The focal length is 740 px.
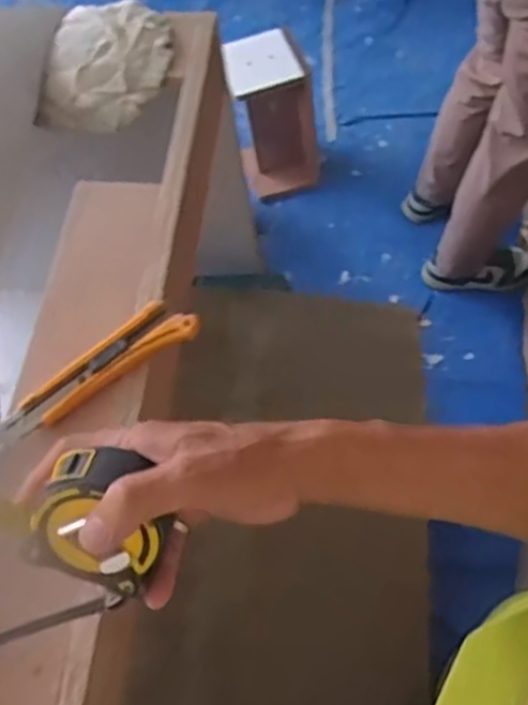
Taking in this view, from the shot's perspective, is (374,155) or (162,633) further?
(374,155)

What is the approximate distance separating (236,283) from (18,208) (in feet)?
1.166

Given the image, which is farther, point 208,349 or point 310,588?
point 208,349

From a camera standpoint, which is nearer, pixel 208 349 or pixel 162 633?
pixel 162 633

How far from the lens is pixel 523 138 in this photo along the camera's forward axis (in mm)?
1192

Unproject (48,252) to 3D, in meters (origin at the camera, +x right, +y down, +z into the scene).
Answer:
(-0.201, -0.094, 0.705)

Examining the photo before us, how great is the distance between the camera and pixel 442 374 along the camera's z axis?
161.0 cm

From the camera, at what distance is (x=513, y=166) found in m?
1.224

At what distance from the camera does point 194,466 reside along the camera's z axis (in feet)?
1.143

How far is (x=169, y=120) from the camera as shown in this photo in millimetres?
712

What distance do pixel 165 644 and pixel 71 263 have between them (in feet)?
1.263

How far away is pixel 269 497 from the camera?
37.9 centimetres

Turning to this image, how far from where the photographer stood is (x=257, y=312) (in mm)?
945

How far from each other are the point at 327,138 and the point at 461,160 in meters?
0.500

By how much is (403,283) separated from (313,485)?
1.410 meters

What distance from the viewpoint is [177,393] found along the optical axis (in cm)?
87.3

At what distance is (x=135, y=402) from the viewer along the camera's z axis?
0.558 m

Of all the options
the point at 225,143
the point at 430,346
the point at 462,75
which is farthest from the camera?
the point at 430,346

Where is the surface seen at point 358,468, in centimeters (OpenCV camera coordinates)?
(5.0, 6.1, 39.0)

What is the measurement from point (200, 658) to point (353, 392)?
349 millimetres

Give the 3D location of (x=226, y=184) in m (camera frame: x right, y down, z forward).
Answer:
(-0.048, -0.214, 0.941)

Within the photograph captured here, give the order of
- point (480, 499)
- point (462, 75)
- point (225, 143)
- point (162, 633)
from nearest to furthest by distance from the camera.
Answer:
1. point (480, 499)
2. point (162, 633)
3. point (225, 143)
4. point (462, 75)

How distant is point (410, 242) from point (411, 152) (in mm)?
305
